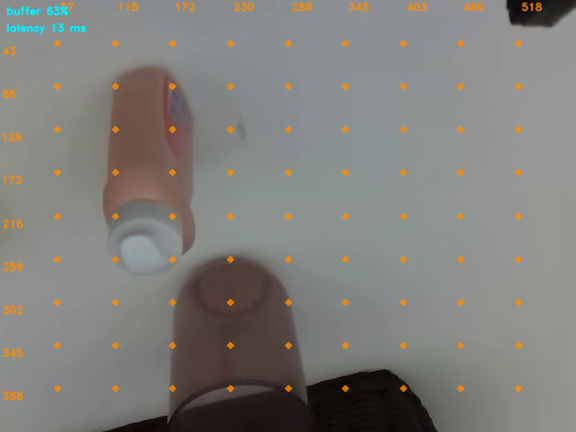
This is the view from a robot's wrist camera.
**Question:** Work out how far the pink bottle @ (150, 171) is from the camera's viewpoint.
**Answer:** About 25.9 centimeters.

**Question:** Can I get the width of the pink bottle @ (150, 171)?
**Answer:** About 3.7 centimeters.

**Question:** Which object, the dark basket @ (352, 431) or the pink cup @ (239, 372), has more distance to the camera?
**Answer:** The dark basket.

